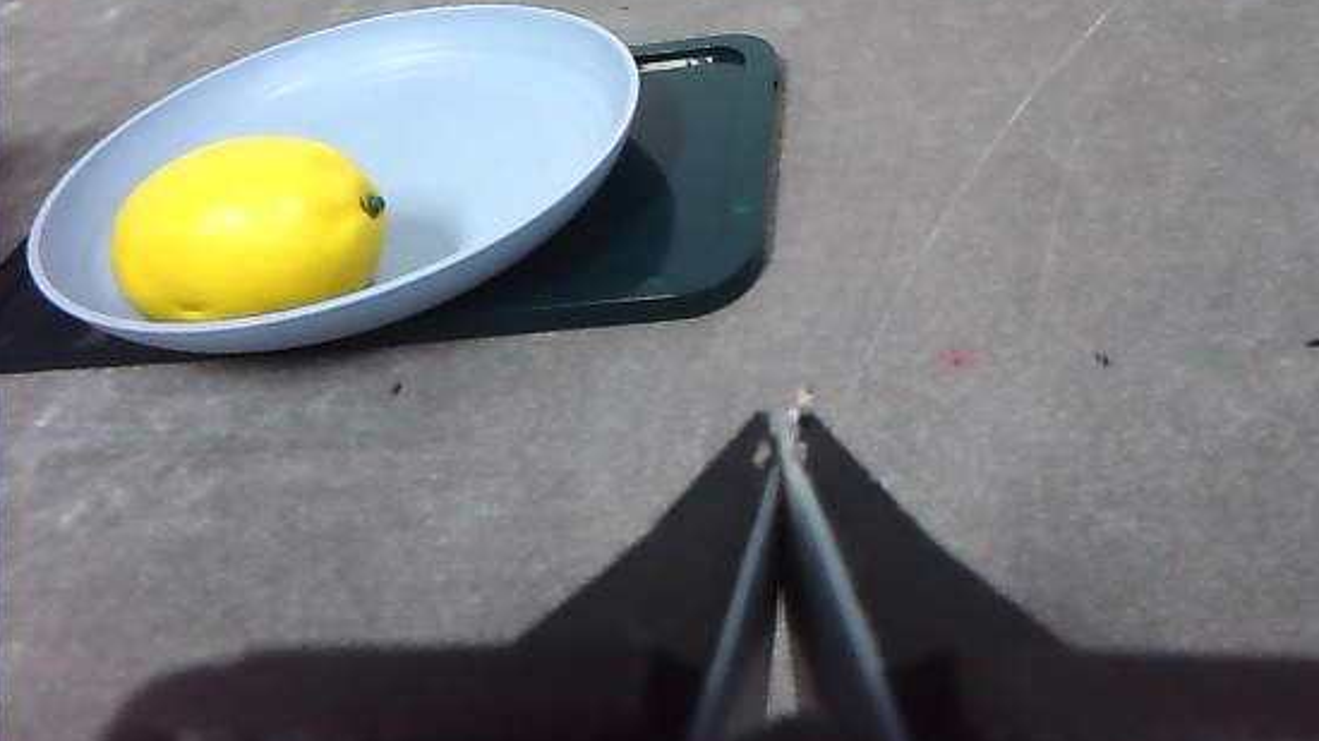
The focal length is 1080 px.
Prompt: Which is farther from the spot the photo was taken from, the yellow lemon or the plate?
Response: plate

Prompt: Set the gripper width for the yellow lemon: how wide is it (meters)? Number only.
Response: 0.051

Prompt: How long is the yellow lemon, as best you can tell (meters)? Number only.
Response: 0.073

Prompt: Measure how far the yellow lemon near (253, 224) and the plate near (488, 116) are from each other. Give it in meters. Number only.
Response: 0.128

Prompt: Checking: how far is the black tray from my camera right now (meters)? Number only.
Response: 0.341

